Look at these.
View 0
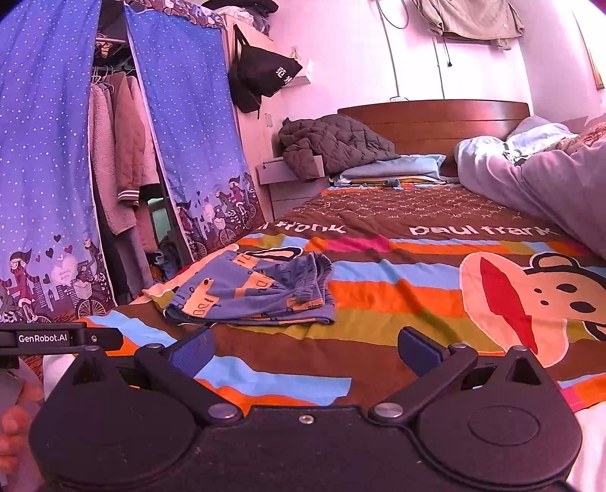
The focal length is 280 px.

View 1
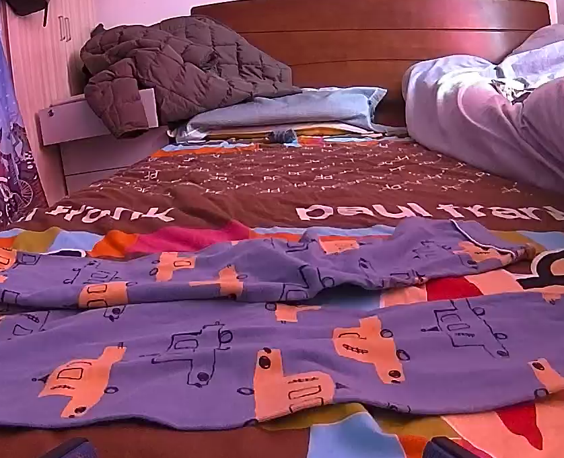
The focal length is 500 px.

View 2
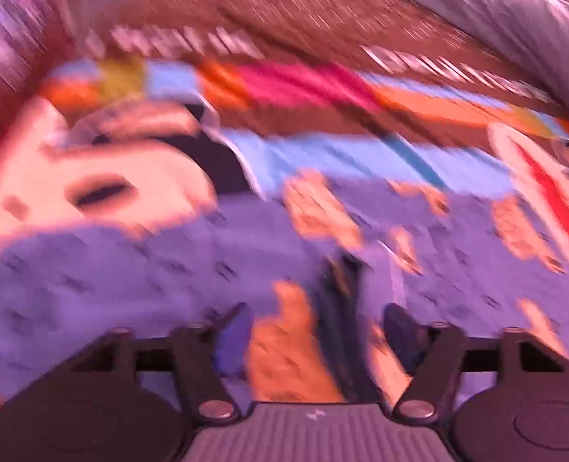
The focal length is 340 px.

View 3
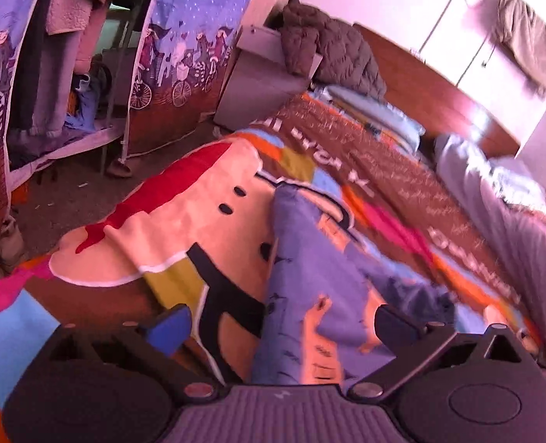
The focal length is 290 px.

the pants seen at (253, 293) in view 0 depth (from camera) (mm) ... 391
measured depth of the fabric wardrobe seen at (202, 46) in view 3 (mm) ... 829
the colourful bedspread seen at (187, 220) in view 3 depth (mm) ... 228
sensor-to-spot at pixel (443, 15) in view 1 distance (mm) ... 1854
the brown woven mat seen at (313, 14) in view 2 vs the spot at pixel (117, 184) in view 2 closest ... spot at pixel (117, 184) in view 2
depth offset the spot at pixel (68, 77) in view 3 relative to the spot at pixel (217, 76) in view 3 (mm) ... -551
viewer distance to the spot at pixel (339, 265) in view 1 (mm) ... 457
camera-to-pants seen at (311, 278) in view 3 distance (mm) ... 196
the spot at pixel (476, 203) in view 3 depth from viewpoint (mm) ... 925
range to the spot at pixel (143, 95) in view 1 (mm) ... 1522
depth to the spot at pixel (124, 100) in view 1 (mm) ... 1500
